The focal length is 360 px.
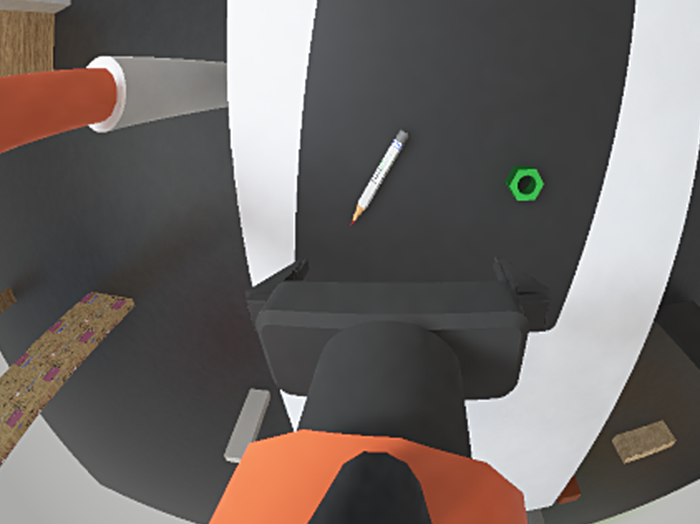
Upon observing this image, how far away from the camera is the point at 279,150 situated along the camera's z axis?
34.5cm

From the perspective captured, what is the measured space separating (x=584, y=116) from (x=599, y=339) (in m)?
0.315

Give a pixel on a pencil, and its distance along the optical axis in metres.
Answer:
(380,173), 0.333 metres

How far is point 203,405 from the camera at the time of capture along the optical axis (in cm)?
207.3

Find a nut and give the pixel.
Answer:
(529, 188)

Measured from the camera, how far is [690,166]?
0.280 m

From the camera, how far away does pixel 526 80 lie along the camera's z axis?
0.278 meters

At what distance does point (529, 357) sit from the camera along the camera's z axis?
1.422ft

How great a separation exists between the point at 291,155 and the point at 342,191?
2.54 inches

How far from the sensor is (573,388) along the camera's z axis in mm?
460

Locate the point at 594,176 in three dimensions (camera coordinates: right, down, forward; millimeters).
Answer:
(262, -87, 310)

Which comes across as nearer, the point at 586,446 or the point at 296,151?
the point at 296,151

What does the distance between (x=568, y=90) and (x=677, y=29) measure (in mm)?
182

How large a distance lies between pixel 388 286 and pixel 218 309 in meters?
1.687

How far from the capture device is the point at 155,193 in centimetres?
142.2

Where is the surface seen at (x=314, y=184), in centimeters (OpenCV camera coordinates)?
(-3.7, -7.8, 35.7)

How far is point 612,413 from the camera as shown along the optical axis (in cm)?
179.4
